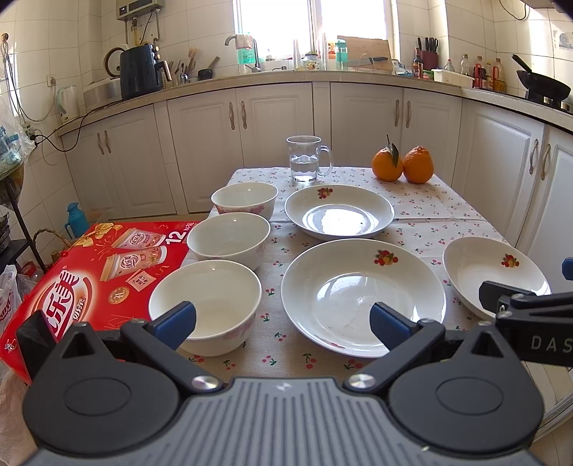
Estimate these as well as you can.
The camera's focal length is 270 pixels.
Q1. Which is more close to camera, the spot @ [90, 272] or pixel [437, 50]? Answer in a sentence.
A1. That's the spot @ [90, 272].

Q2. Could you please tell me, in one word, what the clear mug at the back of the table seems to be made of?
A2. Glass

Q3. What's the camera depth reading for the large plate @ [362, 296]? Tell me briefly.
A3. 29.4 centimeters from the camera.

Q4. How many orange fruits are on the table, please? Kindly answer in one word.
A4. Two

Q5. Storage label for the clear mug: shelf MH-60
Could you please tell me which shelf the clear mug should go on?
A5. The clear mug should go on shelf MH-60.

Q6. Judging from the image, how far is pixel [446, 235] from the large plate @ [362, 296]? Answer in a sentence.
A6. It comes to 22.6 centimeters.

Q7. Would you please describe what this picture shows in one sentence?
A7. A black gripper reaches over a kitchen table set with white bowls and plates, a clear mug and two orange fruits, with cabinets and a cluttered counter behind.

